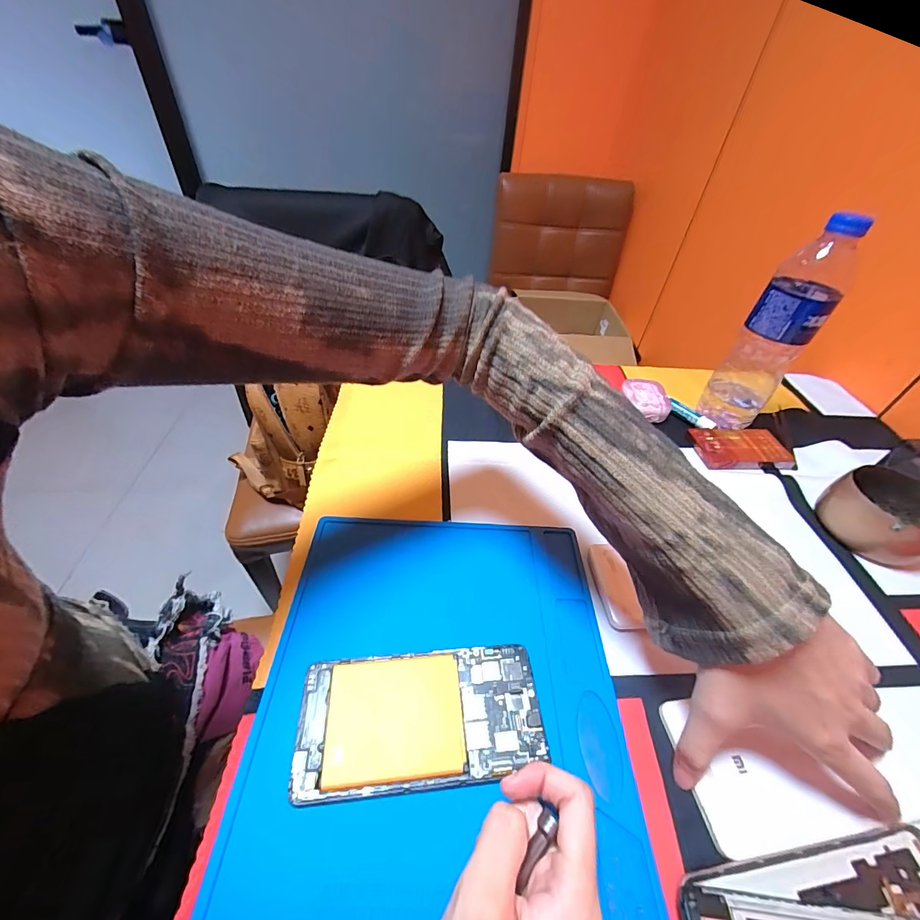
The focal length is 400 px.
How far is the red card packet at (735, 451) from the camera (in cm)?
45.5
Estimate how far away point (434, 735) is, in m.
0.24
